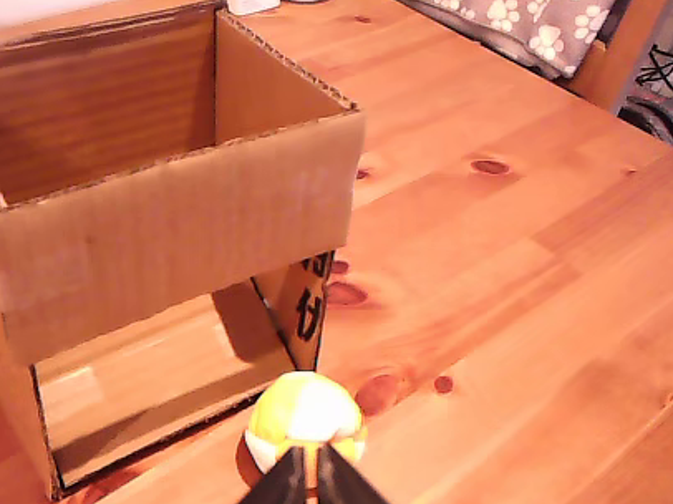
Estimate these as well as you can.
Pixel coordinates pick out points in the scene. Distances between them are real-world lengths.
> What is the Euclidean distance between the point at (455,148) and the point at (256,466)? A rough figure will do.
About 13 in apart.
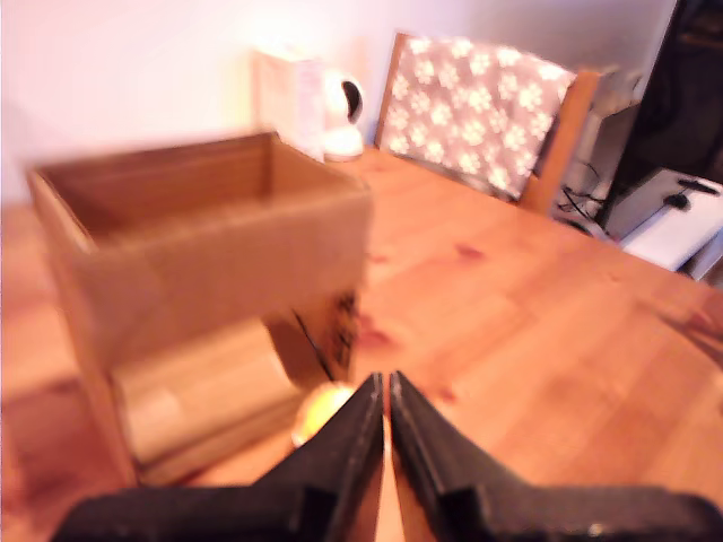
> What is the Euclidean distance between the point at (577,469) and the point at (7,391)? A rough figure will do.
About 14 in apart.
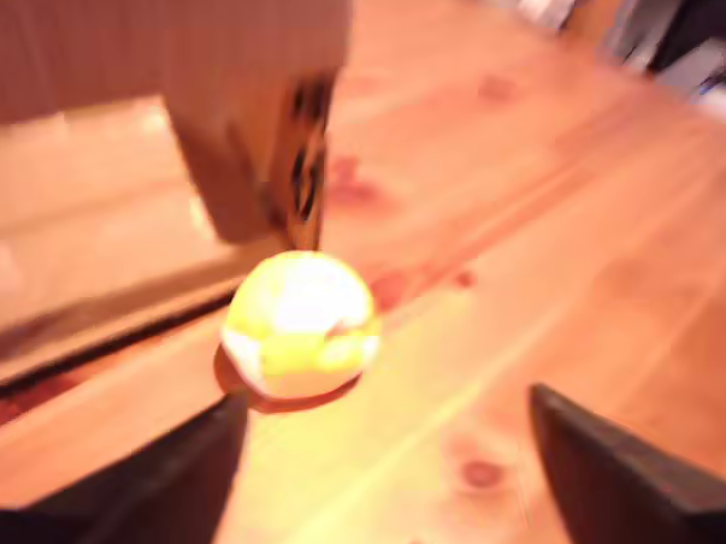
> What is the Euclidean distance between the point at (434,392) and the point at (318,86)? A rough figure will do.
About 5 in apart.
